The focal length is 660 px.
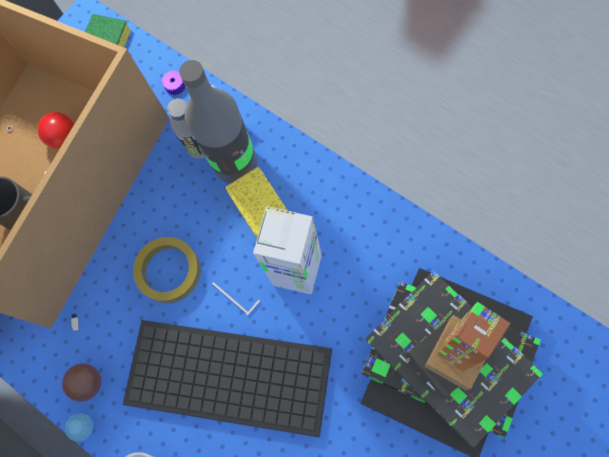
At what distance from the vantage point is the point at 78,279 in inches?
42.30

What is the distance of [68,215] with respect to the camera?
0.968 meters

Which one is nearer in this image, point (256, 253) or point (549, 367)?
point (256, 253)

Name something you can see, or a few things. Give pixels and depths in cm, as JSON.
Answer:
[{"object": "book", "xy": [460, 404], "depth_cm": 90.5}, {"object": "hex key", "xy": [235, 302], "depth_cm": 103.9}, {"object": "keyboard", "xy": [229, 378], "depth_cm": 99.4}, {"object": "sponge", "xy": [254, 197], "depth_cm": 105.0}]

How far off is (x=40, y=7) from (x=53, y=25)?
0.580 meters

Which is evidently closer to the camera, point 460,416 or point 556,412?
point 460,416

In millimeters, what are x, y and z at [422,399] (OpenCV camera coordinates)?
(166, 239, 928)

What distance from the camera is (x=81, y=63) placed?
105.7 centimetres

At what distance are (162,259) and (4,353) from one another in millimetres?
287

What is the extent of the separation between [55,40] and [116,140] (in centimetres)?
17.8

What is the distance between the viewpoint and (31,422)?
168.6cm

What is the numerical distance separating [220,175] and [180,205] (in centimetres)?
8.6

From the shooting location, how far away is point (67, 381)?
0.975 metres

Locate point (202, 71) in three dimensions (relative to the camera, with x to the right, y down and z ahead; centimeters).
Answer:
(-12.7, -19.4, 82.3)

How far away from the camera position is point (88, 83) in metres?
1.138

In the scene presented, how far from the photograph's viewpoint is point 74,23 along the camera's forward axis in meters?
1.218

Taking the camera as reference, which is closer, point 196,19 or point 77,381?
point 77,381

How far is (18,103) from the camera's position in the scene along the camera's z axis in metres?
1.176
